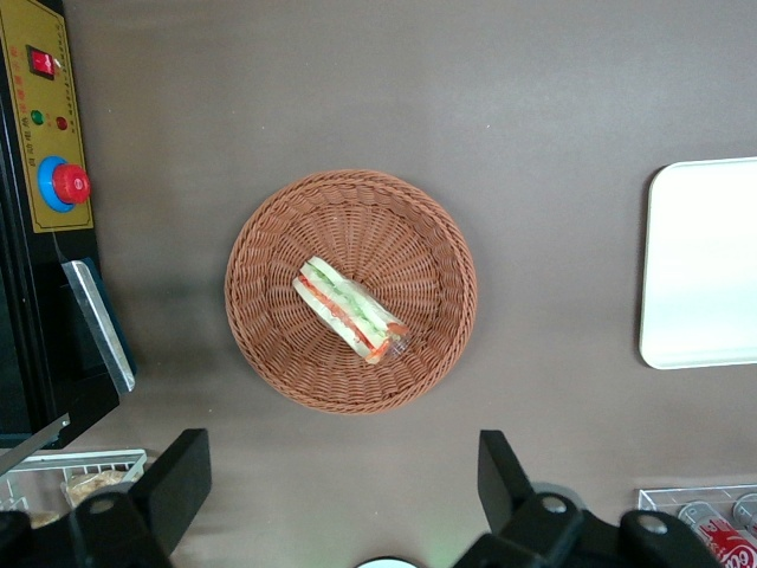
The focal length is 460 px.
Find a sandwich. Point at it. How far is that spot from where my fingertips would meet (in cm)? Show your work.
Where the fingertips would meet: pixel (347, 437), depth ~ 16.3 cm
Sandwich: pixel (351, 310), depth ~ 49.7 cm
Ahead = object depth - fingertip depth = 49.7 - 16.3 = 33.4 cm
Right of the fingertips ~ -2.0 cm
Down from the fingertips ~ -3.0 cm
Straight-line distance = sqrt(ahead**2 + right**2 + down**2) = sqrt(33.4**2 + (-2.0)**2 + (-3.0)**2) = 33.6 cm
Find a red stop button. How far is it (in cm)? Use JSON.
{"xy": [70, 184], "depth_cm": 47.8}
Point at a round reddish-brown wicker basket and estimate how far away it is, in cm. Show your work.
Location: (266, 243)
Edge pixels: (225, 292), (477, 292)
Span in the image = 477 - 225 = 252 px
Physical span ~ 29.2 cm
Distance from the camera = focal length * physical span / span in the image = 460 * 29.2 / 252 = 53.3 cm
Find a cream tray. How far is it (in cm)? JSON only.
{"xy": [703, 266], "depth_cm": 58.0}
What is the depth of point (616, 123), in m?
0.542
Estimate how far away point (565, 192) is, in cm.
56.1
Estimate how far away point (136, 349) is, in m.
0.606
